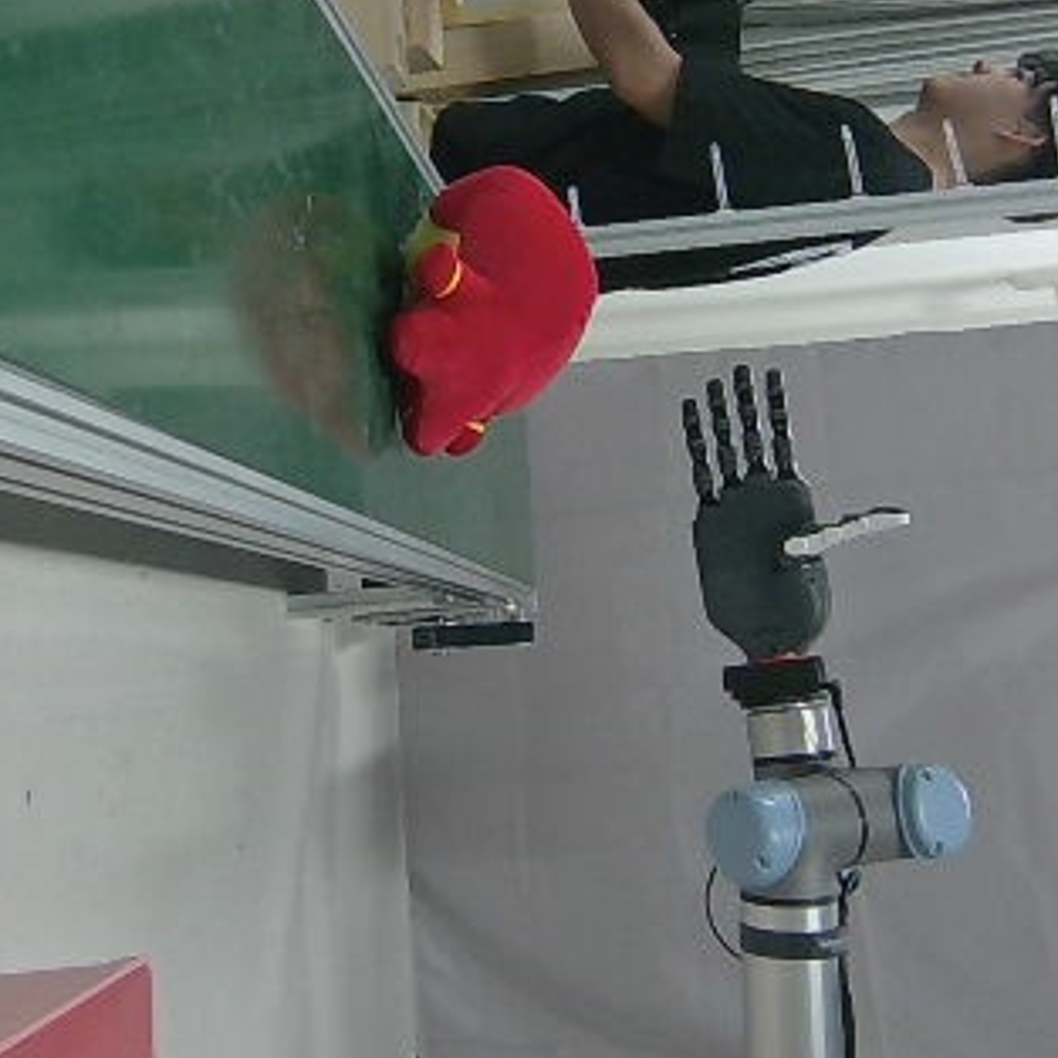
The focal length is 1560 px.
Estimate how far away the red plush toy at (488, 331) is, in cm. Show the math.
Real size ≈ 17.8 cm
Edge pixels: (460, 454), (525, 174)
Size in the image = √((525 - 460)² + (454 - 174)²) = 287 px
Depth = focal length · real size / size in the image = 1560 · 17.8 / 287 = 96.8 cm
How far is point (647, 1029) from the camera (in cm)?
167.4
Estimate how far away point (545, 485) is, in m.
1.78
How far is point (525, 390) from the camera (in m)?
0.93
